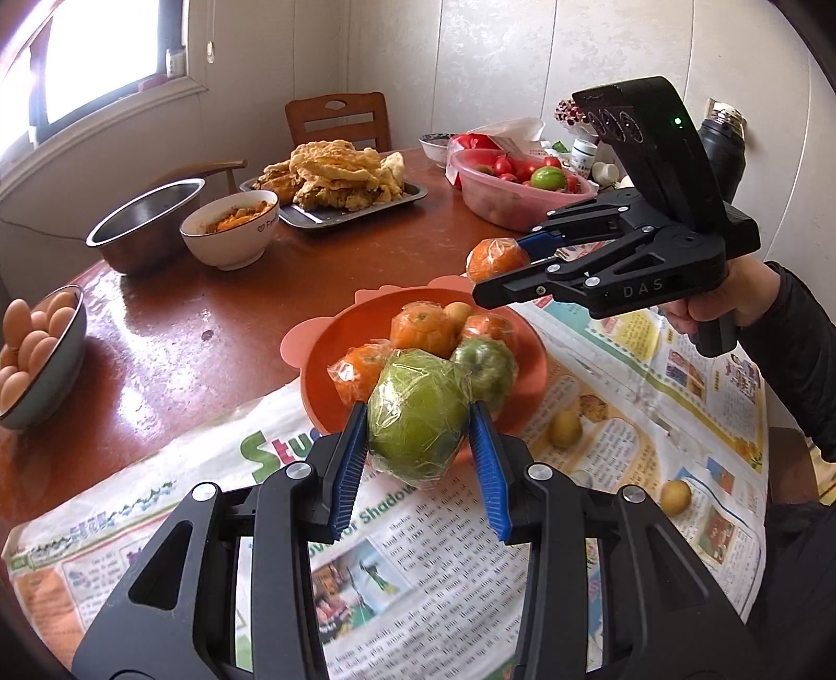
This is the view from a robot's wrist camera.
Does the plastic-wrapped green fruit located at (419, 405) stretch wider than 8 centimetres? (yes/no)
no

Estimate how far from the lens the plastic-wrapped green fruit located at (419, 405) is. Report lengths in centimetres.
~10.0 centimetres

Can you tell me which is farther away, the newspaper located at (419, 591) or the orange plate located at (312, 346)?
the orange plate

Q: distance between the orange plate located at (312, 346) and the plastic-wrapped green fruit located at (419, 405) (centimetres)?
~11.4 centimetres

